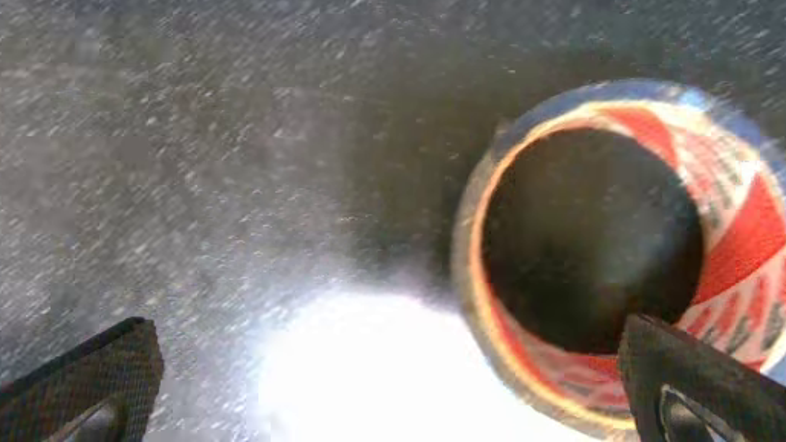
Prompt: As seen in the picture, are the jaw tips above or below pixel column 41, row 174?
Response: Below.

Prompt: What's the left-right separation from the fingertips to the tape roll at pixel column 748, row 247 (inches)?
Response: 4 in right.

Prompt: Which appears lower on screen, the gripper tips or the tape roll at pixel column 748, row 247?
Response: The gripper tips.

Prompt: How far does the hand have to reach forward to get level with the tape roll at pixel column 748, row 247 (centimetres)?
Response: 4 cm.

